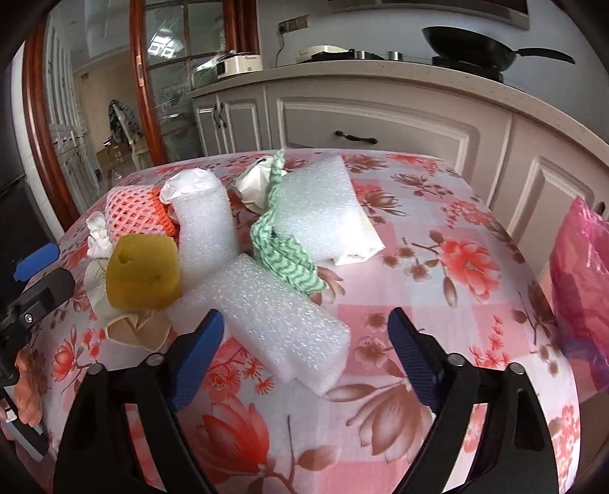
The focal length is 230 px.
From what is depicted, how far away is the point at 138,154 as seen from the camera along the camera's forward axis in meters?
1.969

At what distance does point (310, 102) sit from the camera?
582 millimetres

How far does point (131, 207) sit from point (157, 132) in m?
1.396

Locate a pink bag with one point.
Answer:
[582,281]

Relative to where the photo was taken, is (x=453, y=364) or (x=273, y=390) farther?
(x=273, y=390)

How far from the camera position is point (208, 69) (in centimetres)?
118.8

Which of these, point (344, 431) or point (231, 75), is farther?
point (231, 75)

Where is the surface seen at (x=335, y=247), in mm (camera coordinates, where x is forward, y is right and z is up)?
(172, 22, 3)

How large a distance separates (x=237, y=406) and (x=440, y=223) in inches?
10.53

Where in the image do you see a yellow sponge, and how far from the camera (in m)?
[143, 272], 0.124 m

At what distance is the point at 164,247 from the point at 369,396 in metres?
0.174

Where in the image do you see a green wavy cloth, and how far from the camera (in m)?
(282, 251), 0.145 m

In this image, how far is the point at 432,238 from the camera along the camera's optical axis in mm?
222

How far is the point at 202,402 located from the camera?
11.7 cm

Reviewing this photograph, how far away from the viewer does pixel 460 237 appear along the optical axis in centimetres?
22.1

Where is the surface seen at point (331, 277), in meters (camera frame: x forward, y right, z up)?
(0.191, 0.020, -0.022)

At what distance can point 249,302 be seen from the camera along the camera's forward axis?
0.374ft

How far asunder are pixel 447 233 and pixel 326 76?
0.518 meters

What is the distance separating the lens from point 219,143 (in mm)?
1095

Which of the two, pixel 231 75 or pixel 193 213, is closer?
pixel 193 213
